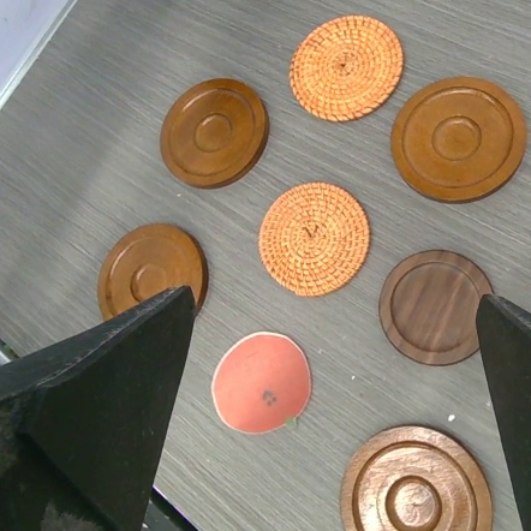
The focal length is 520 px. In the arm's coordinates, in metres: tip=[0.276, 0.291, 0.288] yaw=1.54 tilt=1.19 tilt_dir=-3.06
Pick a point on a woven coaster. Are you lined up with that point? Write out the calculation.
Woven coaster: pixel (314, 230)
Where the gripper would land, going straight down: (429, 364)
Offset right in the picture ≈ -0.093 m
Offset up in the picture ≈ 0.113 m
Picture right, in the arm's axes = (cos(yaw), sin(yaw)) = (cos(1.54), sin(1.54)) = (0.031, 1.000)
Picture up, in the arm's axes = (-sin(yaw), cos(yaw)) = (-1.000, 0.031)
Move = offset right × picture right + offset up × picture up = -0.093 × (0.031, 1.000) + 0.113 × (-1.000, 0.031) = (-0.116, -0.089) m
New position = tip + move = (0.276, 0.291) + (-0.116, -0.089) = (0.160, 0.202) m
Length of the move = √((-0.116)² + (-0.089)²) = 0.146 m
Lined up (within 0.02 m)? 0.146 ≥ 0.02, so no
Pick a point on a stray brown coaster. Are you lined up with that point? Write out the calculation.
Stray brown coaster: pixel (437, 285)
Where the gripper would land, going straight down: (429, 364)
Offset right in the picture ≈ 0.009 m
Offset up in the picture ≈ 0.060 m
Picture right, in the arm's axes = (cos(yaw), sin(yaw)) = (cos(1.54), sin(1.54)) = (0.031, 1.000)
Picture up, in the arm's axes = (-sin(yaw), cos(yaw)) = (-1.000, 0.031)
Move = offset right × picture right + offset up × picture up = 0.009 × (0.031, 1.000) + 0.060 × (-1.000, 0.031) = (-0.060, 0.011) m
New position = tip + move = (0.276, 0.291) + (-0.060, 0.011) = (0.216, 0.302) m
Length of the move = √((-0.060)² + 0.011²) = 0.061 m
Lined up (within 0.02 m)? 0.061 ≥ 0.02, so no
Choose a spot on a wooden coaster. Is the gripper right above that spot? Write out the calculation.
Wooden coaster: pixel (459, 123)
Where the gripper would land, going straight down: (429, 364)
Offset right in the picture ≈ 0.034 m
Offset up in the picture ≈ 0.196 m
Picture right, in the arm's axes = (cos(yaw), sin(yaw)) = (cos(1.54), sin(1.54)) = (0.031, 1.000)
Picture up, in the arm's axes = (-sin(yaw), cos(yaw)) = (-1.000, 0.031)
Move = offset right × picture right + offset up × picture up = 0.034 × (0.031, 1.000) + 0.196 × (-1.000, 0.031) = (-0.195, 0.040) m
New position = tip + move = (0.276, 0.291) + (-0.195, 0.040) = (0.081, 0.331) m
Length of the move = √((-0.195)² + 0.040²) = 0.199 m
Lined up (within 0.02 m)? 0.199 ≥ 0.02, so no
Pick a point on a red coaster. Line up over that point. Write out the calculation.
Red coaster: pixel (261, 386)
Where the gripper would land, going straight down: (429, 364)
Offset right in the picture ≈ -0.140 m
Offset up in the picture ≈ -0.016 m
Picture right, in the arm's axes = (cos(yaw), sin(yaw)) = (cos(1.54), sin(1.54)) = (0.031, 1.000)
Picture up, in the arm's axes = (-sin(yaw), cos(yaw)) = (-1.000, 0.031)
Move = offset right × picture right + offset up × picture up = -0.140 × (0.031, 1.000) + (-0.016) × (-1.000, 0.031) = (0.012, -0.140) m
New position = tip + move = (0.276, 0.291) + (0.012, -0.140) = (0.288, 0.151) m
Length of the move = √(0.012² + (-0.140)²) = 0.141 m
Lined up before the move (within 0.02 m)? 0.141 ≥ 0.02, so no
